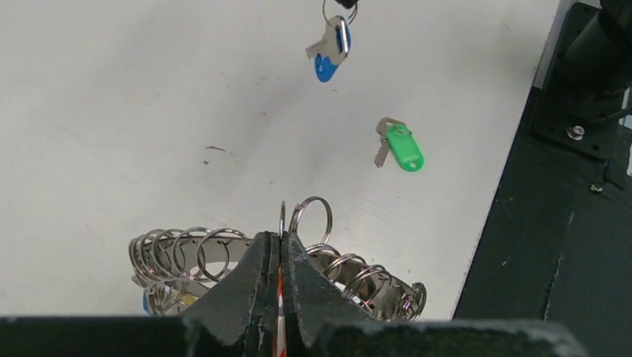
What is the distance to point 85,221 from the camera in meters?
0.337

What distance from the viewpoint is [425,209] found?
1.215 feet

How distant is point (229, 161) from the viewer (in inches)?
14.77

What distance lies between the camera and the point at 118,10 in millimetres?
455

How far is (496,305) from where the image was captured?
1.104ft

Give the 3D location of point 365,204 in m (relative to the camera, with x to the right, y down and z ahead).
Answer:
(0.041, 0.022, 0.367)

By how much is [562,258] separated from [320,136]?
0.225 metres

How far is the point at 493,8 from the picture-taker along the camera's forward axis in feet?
1.641

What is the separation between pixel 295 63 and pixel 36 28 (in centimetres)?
27.5

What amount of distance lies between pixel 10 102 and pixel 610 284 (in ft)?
1.788

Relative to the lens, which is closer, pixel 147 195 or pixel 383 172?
pixel 147 195

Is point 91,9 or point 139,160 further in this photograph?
point 91,9

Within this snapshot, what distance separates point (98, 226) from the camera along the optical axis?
0.336m

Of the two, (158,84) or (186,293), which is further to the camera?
(158,84)

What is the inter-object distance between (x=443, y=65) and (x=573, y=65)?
0.120m

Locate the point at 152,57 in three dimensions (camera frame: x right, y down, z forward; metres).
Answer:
(-0.165, -0.122, 0.427)

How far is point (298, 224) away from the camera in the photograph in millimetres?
350
